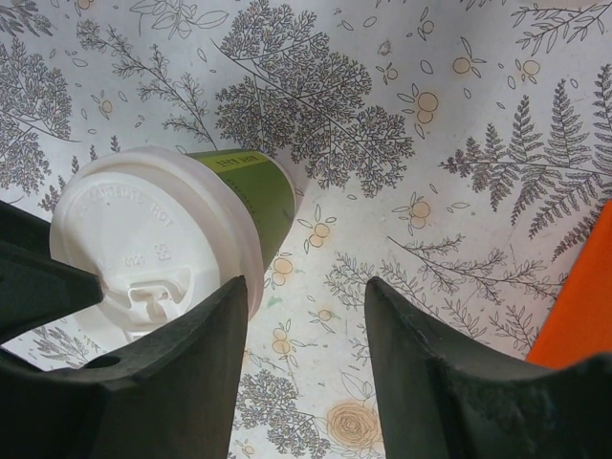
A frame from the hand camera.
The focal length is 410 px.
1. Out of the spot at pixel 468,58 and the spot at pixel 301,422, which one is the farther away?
the spot at pixel 301,422
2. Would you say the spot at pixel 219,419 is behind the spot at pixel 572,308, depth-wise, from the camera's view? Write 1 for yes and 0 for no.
0
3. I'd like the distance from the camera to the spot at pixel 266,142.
It's about 25.3 cm away.
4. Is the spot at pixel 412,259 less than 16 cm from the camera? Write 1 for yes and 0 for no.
0
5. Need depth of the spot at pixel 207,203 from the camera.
Estimated at 14.6 cm.
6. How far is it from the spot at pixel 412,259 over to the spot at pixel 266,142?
Roughly 11.4 cm.
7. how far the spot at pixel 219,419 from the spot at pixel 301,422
Straight line: 22.6 cm.
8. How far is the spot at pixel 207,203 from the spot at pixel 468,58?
Around 15.9 cm, point to point.
